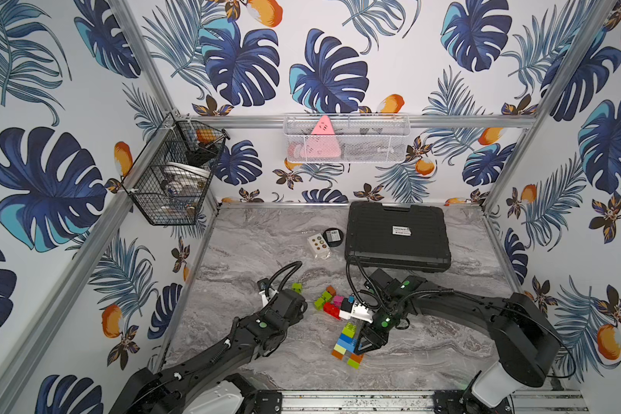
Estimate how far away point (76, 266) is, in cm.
57.7
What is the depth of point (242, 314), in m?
0.93
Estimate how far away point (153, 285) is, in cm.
86.8
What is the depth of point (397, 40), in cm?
78.3
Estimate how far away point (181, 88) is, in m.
0.88
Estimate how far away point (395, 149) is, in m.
0.90
